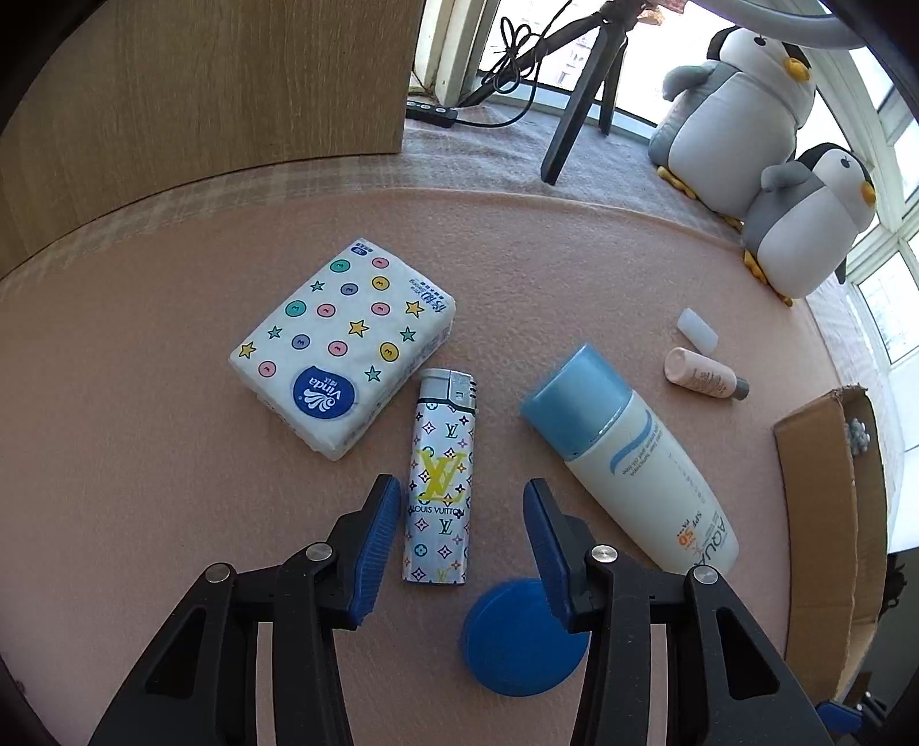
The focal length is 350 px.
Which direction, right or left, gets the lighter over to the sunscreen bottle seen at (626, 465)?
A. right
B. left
A
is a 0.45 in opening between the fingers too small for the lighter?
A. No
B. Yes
B
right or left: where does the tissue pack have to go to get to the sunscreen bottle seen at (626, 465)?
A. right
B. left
A
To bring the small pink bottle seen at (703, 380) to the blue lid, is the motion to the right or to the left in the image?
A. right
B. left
B
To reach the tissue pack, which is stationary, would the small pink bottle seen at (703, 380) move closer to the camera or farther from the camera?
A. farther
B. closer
B
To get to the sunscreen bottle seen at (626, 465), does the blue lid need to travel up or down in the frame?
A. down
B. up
B
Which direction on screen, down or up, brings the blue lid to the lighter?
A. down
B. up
B
